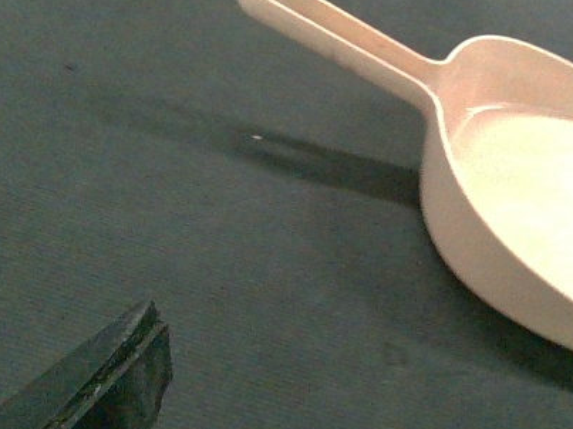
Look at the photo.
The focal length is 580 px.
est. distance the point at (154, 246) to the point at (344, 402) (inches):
4.9
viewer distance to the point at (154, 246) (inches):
12.1
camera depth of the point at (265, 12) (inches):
12.0
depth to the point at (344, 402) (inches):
10.4
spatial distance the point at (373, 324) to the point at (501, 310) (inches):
2.7
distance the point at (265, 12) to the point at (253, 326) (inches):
6.4
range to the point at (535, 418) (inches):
10.4
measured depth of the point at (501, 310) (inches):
11.6
